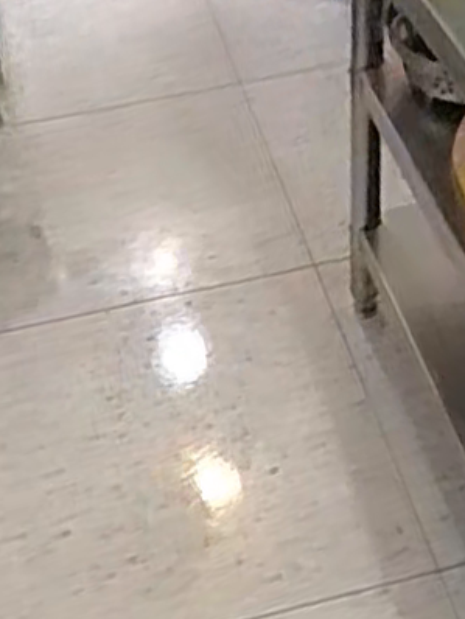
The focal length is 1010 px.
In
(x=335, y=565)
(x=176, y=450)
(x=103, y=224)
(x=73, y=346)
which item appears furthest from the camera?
(x=103, y=224)

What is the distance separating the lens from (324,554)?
127.9 centimetres

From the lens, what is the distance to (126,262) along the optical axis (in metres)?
1.748

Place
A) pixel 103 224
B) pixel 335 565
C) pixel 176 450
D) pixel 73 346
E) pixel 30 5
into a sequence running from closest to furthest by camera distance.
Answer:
pixel 335 565
pixel 176 450
pixel 73 346
pixel 103 224
pixel 30 5

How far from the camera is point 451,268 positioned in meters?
1.396

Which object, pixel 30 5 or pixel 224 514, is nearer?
pixel 224 514

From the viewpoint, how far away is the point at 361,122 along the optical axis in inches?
52.03

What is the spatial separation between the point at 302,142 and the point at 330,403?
2.266ft

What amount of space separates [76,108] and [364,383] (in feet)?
3.252

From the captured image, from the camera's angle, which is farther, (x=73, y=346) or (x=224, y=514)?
(x=73, y=346)

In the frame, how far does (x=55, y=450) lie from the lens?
56.83 inches

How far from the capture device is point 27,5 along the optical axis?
2636mm

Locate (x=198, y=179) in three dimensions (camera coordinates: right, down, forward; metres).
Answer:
(-0.065, -0.246, 1.900)

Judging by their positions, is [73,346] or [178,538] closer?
[178,538]

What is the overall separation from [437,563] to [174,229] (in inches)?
31.35

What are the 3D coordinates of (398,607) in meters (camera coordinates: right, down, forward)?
(0.197, 0.349, 1.219)

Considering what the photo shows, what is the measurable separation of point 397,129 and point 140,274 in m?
0.592

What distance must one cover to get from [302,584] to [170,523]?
0.190 meters

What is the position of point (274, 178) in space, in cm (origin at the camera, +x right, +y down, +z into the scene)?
(7.7, -24.2, 184.3)

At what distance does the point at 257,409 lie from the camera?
4.730ft

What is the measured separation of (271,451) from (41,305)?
50.8 centimetres

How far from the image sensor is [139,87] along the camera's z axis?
2.190 m

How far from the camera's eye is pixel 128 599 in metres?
1.265
